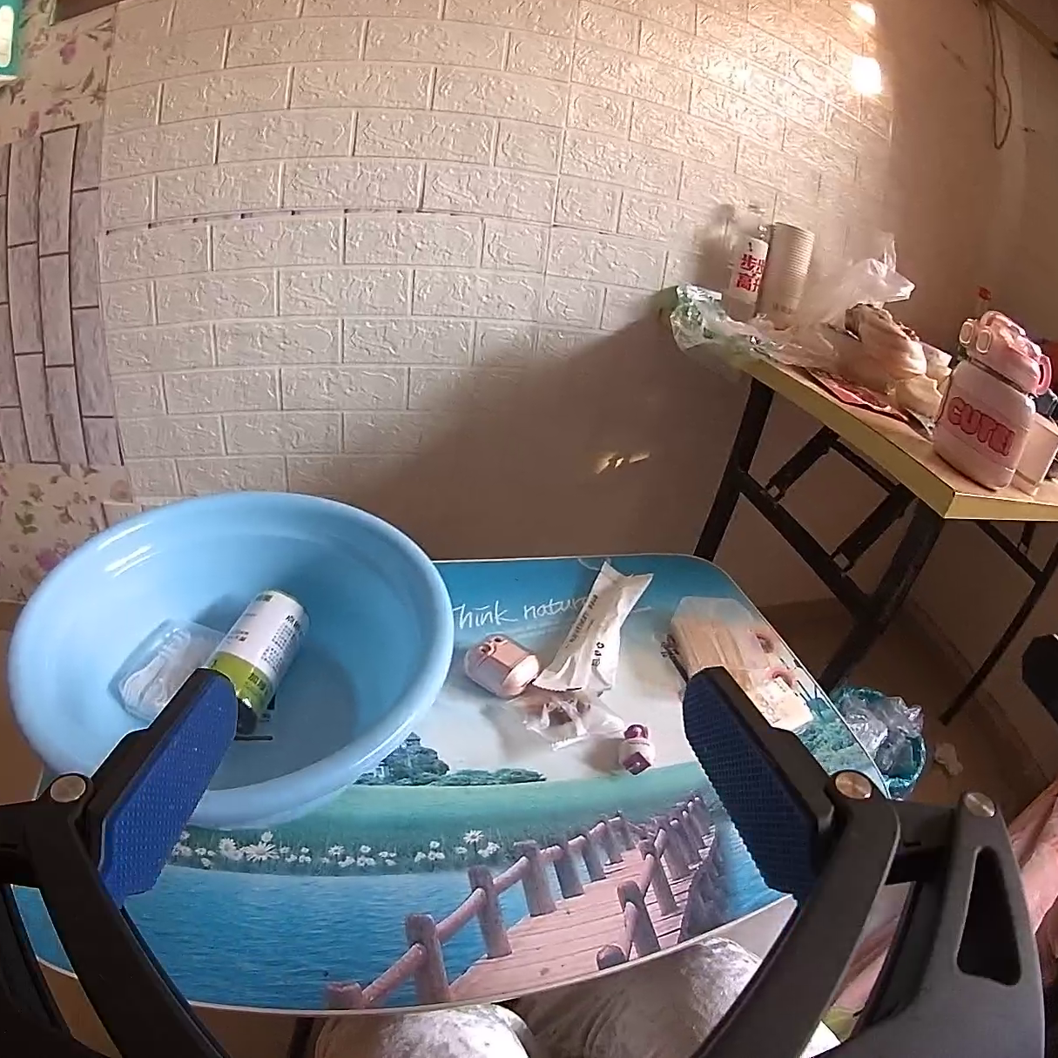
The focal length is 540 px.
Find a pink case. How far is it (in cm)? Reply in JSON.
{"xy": [501, 663], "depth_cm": 34.5}
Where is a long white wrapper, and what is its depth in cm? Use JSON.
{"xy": [592, 632], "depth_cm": 37.8}
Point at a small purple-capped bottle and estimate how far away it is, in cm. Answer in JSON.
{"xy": [635, 750], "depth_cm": 29.4}
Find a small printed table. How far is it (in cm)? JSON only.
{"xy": [548, 839], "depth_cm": 25.7}
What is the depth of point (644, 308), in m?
0.773
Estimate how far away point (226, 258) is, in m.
0.656
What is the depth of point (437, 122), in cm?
59.1
